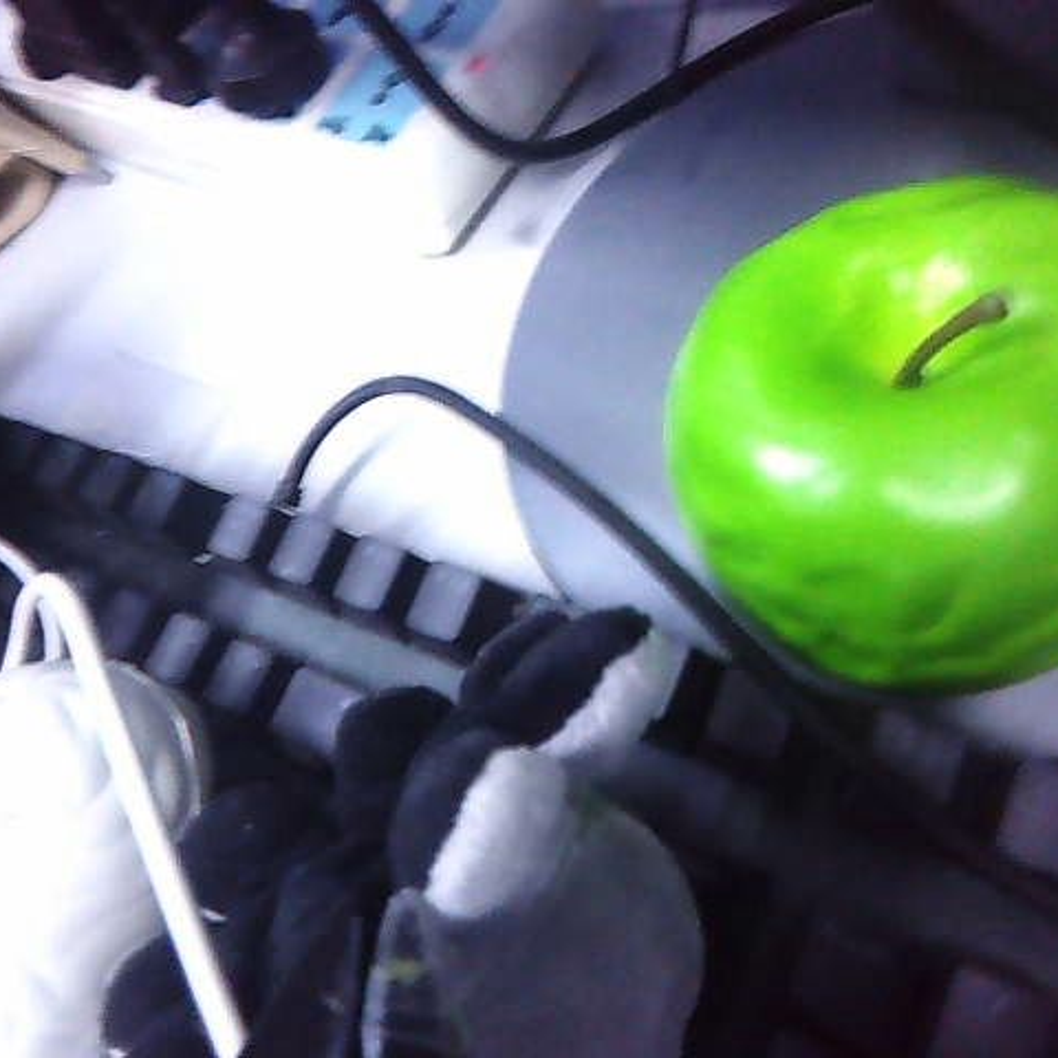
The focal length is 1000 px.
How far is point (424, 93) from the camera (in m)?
0.249
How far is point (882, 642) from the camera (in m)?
0.146
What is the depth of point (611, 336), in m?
0.252
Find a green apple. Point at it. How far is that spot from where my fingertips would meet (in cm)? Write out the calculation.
Where the fingertips would meet: at (368, 916), depth ≈ 9.6 cm
Green apple: at (913, 397), depth ≈ 13.7 cm
Forward = object depth − fingertip depth = 13.7 − 9.6 = 4.1 cm
Right of the fingertips ≈ 7.1 cm
Down from the fingertips ≈ -5.5 cm
Total distance = √(forward² + right² + down²) = √(4.1² + 7.1² + (-5.5)²) = 9.9 cm
